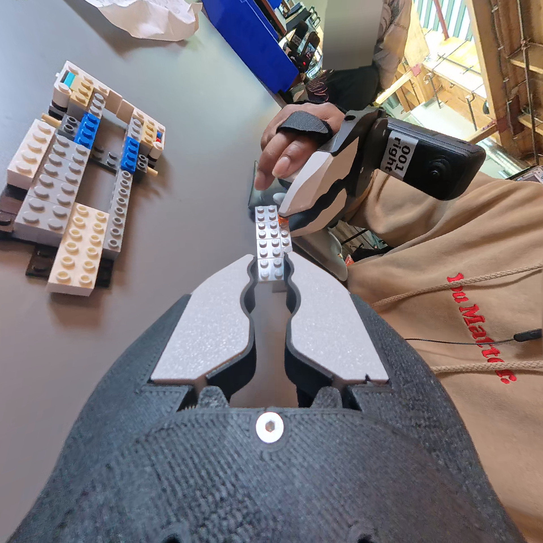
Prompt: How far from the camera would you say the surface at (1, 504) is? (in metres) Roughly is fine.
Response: 0.08

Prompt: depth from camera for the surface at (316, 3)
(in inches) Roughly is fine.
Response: 139

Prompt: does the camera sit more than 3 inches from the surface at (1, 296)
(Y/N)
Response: Y.

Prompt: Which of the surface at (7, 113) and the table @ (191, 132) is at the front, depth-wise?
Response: surface at (7, 113)

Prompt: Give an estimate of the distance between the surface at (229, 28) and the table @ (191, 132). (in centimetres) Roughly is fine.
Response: 61

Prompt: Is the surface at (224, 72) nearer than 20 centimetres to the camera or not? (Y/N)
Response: N.

